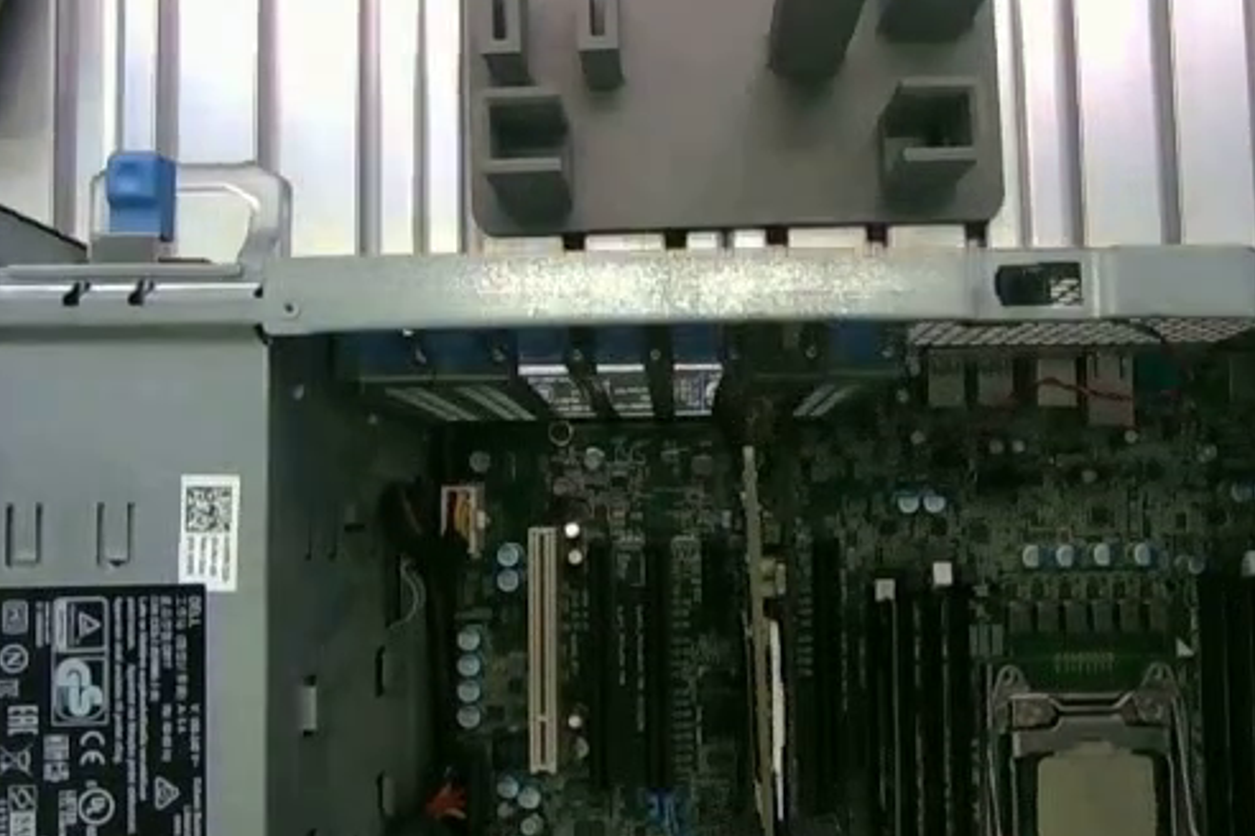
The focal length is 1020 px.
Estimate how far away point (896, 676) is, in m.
0.369
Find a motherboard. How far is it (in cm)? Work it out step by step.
Position in the image: (975, 702)
Endpoints: (450, 653), (1248, 653)
Apparent size = 1248 - 450 = 798 px
Real size: about 29.4 cm
Depth = focal length * real size / apparent size = 1020 * 29.4 / 798 = 37.6 cm
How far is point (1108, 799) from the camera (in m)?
0.364
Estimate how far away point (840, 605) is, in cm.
36.9
